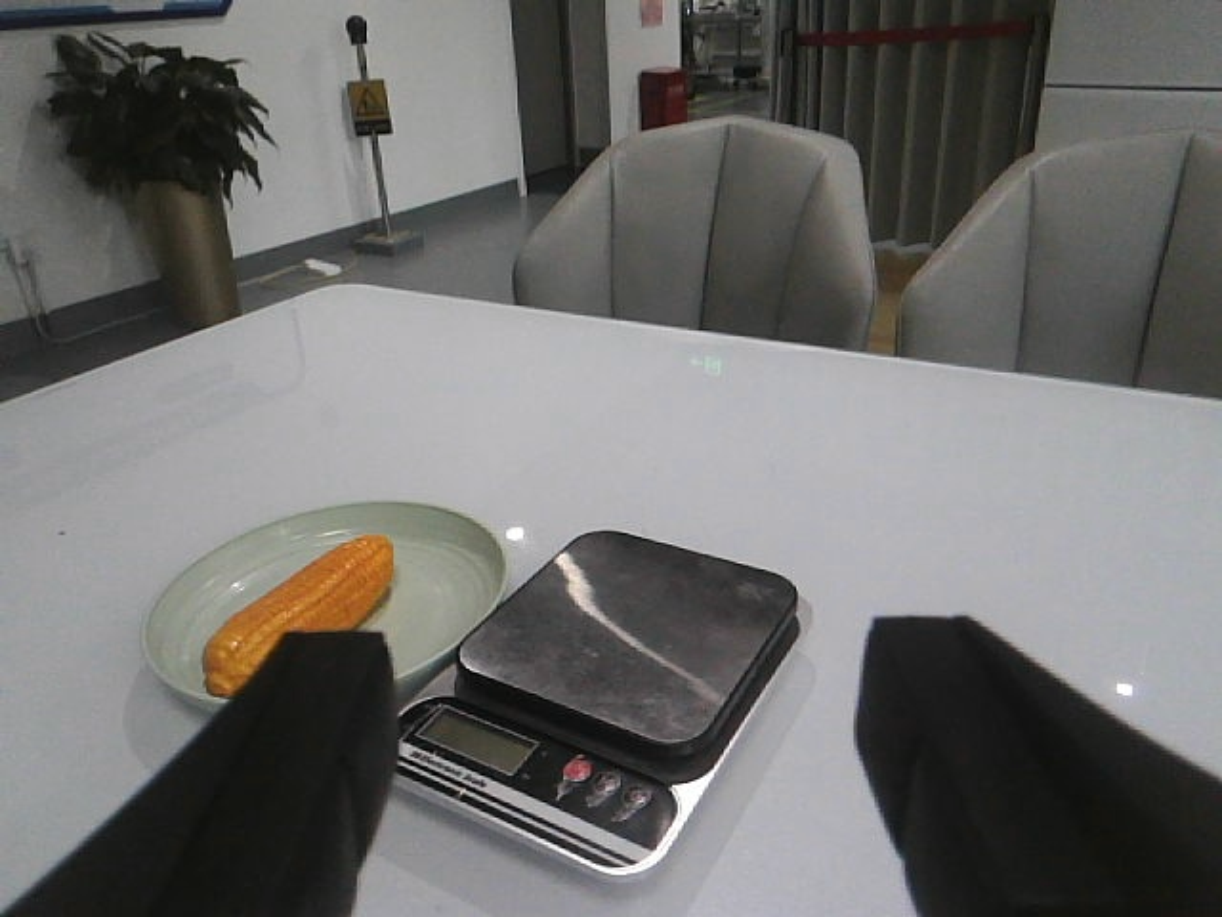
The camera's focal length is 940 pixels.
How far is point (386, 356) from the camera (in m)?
0.972
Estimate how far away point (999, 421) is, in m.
0.756
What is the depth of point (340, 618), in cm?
51.1
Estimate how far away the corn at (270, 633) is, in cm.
50.8
